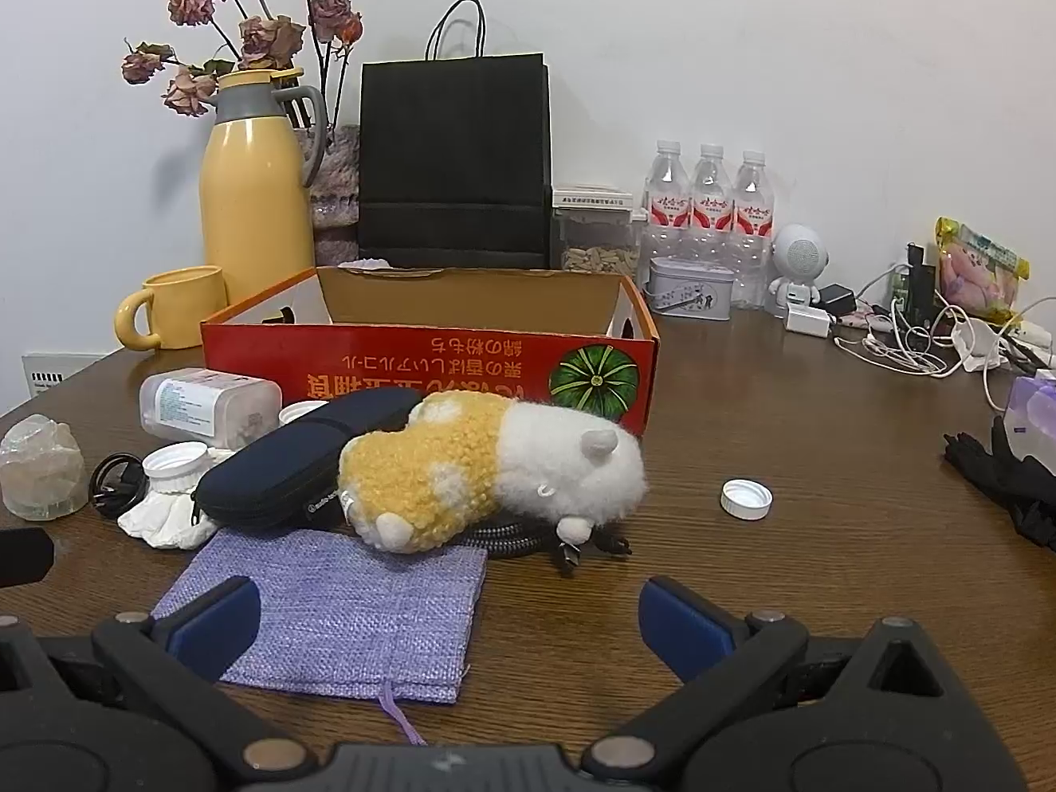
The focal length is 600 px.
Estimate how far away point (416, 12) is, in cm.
70.8
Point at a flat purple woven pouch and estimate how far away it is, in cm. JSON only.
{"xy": [339, 625], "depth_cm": 21.9}
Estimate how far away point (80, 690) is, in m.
0.074
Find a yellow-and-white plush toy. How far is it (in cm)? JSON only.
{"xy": [494, 465], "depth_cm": 26.0}
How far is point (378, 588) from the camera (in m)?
0.236
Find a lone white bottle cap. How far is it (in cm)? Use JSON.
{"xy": [747, 499], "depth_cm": 30.1}
